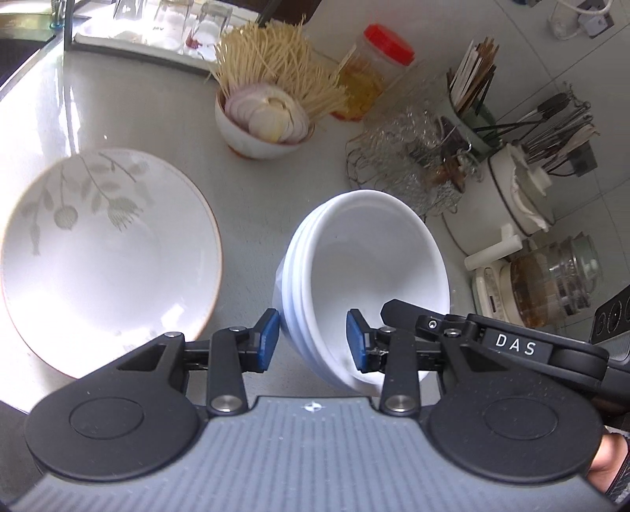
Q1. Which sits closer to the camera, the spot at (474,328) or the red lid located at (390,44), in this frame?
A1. the spot at (474,328)

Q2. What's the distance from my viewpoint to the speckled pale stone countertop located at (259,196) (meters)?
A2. about 0.324 meters

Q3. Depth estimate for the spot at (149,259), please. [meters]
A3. about 0.224 meters

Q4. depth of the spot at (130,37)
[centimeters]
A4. about 28.7 centimeters

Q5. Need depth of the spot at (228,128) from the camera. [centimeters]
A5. about 26.6 centimeters

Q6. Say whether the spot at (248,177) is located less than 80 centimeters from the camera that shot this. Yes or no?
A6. yes

